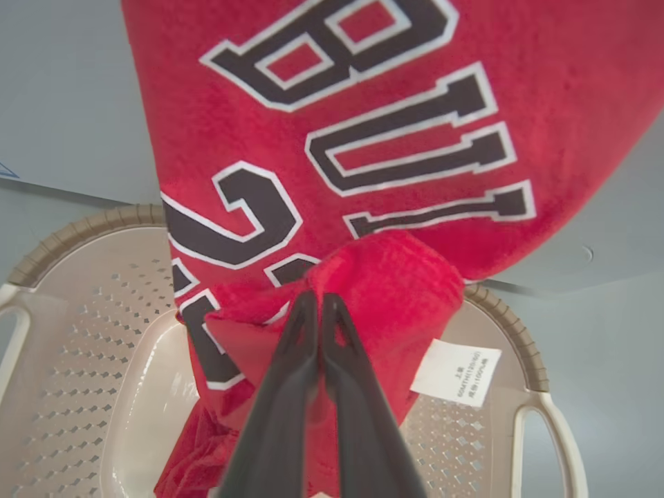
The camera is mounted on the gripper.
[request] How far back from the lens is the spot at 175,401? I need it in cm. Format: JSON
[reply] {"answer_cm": 22}
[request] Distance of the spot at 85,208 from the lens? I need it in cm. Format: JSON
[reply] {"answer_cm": 26}
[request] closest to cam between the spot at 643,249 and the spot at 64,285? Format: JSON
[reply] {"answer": "spot at 64,285"}
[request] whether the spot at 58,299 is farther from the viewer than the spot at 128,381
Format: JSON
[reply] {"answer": false}
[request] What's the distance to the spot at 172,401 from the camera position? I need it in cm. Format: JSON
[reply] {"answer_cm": 22}
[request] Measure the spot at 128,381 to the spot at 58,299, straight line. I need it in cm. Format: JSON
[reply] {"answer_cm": 9}
